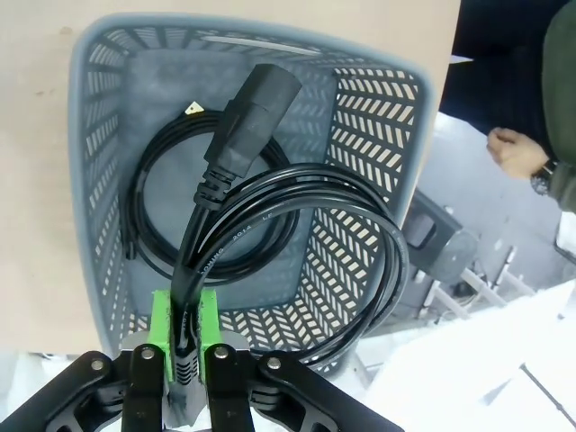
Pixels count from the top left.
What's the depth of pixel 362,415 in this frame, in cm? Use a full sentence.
Along the camera's viewing axis, pixel 362,415 is 7.6 centimeters out.
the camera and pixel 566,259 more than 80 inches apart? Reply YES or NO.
YES
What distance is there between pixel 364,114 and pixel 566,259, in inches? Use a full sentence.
Taking depth into account, pixel 364,114 and pixel 566,259 are 155.5 inches apart.
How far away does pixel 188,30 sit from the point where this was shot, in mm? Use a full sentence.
The distance from the camera to pixel 188,30 is 151 millimeters.
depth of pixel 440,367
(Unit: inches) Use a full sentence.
Relative to the camera, pixel 440,367 sits at a depth of 27.1 inches.
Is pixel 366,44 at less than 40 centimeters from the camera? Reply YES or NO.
YES
